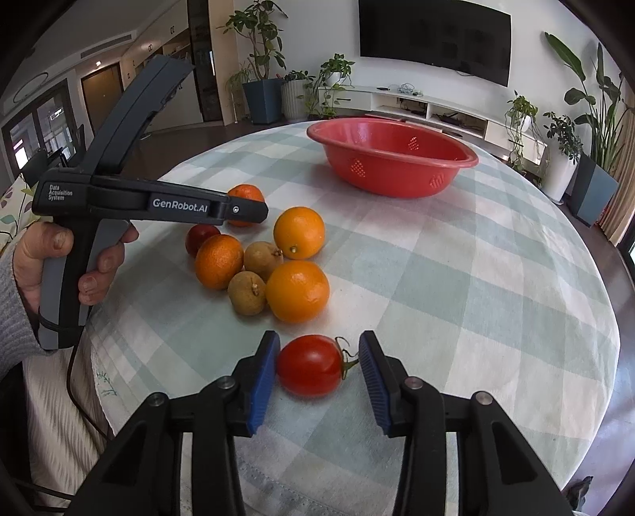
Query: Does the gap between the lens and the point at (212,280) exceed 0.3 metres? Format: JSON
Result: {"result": false}
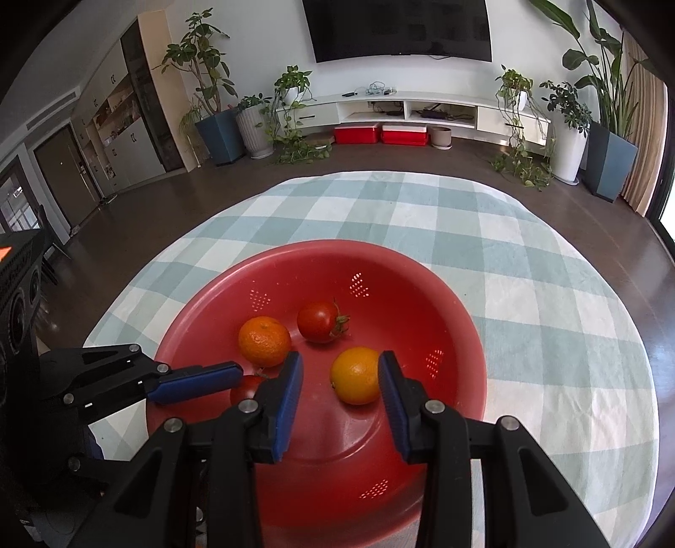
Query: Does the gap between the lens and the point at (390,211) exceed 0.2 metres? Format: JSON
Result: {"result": true}
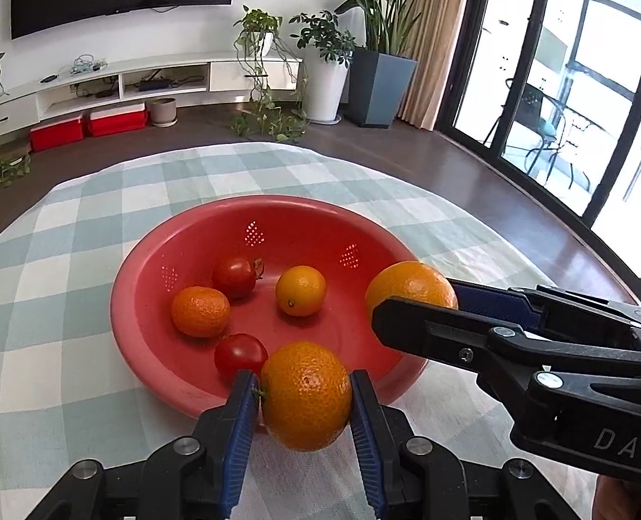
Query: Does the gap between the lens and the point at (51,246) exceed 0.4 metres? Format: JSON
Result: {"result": false}
